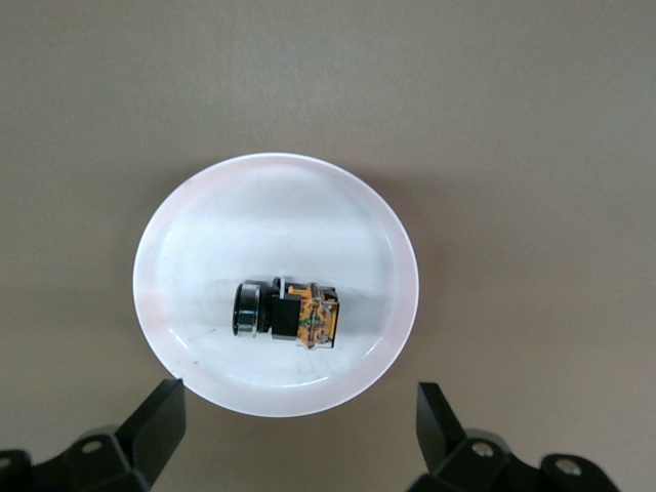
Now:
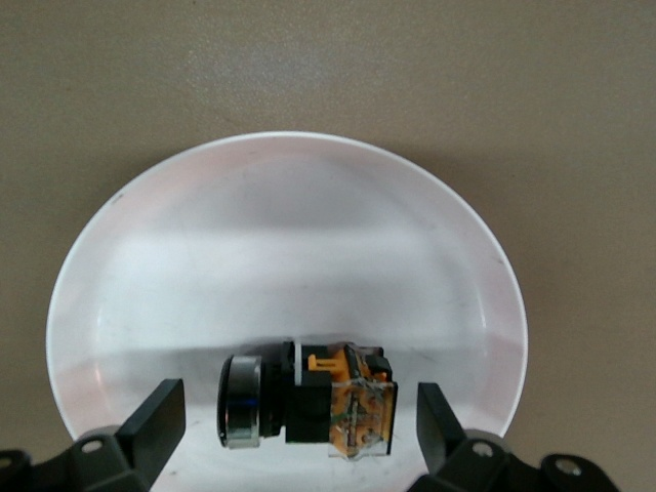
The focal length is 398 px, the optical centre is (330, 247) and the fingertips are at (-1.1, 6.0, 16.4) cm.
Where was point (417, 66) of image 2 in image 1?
[368, 119]
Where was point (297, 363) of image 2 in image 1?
[282, 288]
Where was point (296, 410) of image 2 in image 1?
[279, 315]
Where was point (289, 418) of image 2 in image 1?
[274, 320]
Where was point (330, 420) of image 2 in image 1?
[298, 322]
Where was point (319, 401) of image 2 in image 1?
[293, 310]
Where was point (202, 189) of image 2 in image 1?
[233, 183]
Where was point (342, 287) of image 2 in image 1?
[312, 248]
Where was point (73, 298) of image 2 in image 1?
[151, 241]
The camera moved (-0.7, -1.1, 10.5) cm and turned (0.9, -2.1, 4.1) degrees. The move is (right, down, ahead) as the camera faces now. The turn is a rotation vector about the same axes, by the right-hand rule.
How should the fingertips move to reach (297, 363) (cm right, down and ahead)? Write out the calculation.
Match in image 1: (282, 288)
Lens distortion: small
Corrected for the turn = (282, 288) rotated by (-0.9, 2.1, -4.1) degrees = (300, 297)
Disparity in y = 297 - 363 = -66 px
Pixels from centre = 297 - 247 = 50 px
Depth = (focal length * move down - pixels from centre * move ahead) / disparity = (398 * (-1.1) - 50 * 10.5) / (-66) = (-437.8 - 525) / (-66) = -962.8 / (-66) = 14.6 cm
Right of the camera = (x - centre x) * depth / focal length = (297 - 330) * 14.6 / 398 = -1.2 cm
Down from the camera = (y - centre y) * depth / focal length = (363 - 247) * 14.6 / 398 = 4.3 cm
Offset = (right, down, depth) - fingertips = (-1.2, 4.3, 14.6) - (-1.1, 6.0, 16.4) = (-0.1, -1.7, -1.8) cm
Between the fingers? no
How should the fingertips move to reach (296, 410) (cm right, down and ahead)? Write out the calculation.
Match in image 1: (279, 315)
Lens distortion: small
Corrected for the turn = (279, 315) rotated by (-0.9, 2.1, -4.1) degrees = (299, 324)
Disparity in y = 324 - 410 = -86 px
Pixels from centre = 324 - 247 = 77 px
Depth = (focal length * move down - pixels from centre * move ahead) / disparity = (398 * (-1.1) - 77 * 10.5) / (-86) = (-437.8 - 808.5) / (-86) = -1246.3 / (-86) = 14.5 cm
Right of the camera = (x - centre x) * depth / focal length = (296 - 330) * 14.5 / 398 = -1.2 cm
Down from the camera = (y - centre y) * depth / focal length = (410 - 247) * 14.5 / 398 = 5.9 cm
Offset = (right, down, depth) - fingertips = (-1.2, 5.9, 14.5) - (-1.1, 6.0, 16.4) = (-0.1, -0.1, -1.9) cm
Between the fingers? yes
